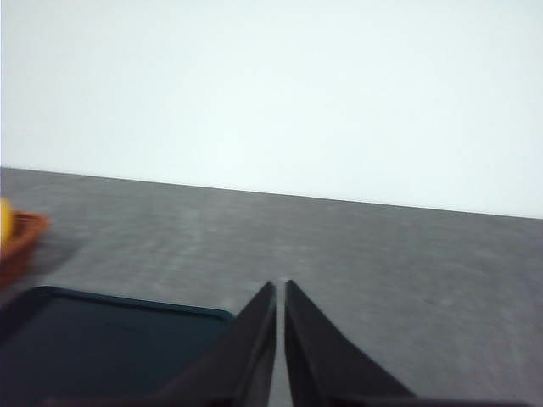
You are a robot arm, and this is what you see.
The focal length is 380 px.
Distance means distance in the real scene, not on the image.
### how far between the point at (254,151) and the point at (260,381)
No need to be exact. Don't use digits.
Sixty-six centimetres.

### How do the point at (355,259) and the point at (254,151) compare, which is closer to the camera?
The point at (355,259).

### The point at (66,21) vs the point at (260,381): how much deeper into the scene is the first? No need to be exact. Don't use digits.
Sixty centimetres.

